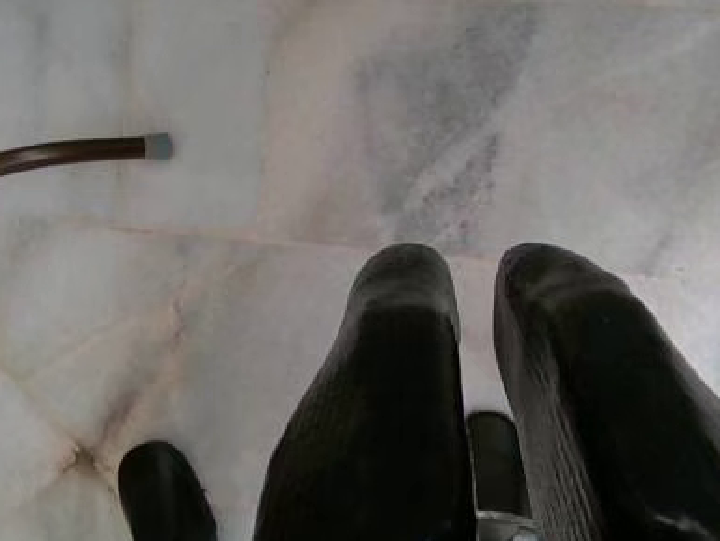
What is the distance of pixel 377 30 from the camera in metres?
0.716

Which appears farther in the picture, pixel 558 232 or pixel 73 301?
pixel 73 301

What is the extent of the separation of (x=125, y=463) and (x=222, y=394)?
0.105 meters

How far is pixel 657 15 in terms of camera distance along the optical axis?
0.664 metres

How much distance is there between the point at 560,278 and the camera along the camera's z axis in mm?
80

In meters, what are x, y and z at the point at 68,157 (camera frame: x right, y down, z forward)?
(-0.260, -0.101, 0.671)

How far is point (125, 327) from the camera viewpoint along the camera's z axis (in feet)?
2.368

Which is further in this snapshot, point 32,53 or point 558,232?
point 32,53

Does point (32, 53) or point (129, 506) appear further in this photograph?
point (32, 53)

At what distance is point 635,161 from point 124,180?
1.588 feet

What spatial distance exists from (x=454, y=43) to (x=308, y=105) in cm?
15.0

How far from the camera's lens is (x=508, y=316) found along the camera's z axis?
0.293 ft

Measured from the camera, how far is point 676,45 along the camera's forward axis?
657 mm

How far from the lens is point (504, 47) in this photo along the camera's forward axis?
68.8 centimetres

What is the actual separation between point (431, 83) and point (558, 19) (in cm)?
13.1

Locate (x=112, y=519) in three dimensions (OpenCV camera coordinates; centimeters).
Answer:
(-22.3, 22.5, 69.9)

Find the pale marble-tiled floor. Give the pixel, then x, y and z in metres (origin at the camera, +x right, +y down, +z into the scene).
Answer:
(618, 66), at (0.233, -0.184, 0.664)

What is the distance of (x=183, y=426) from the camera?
2.286 feet
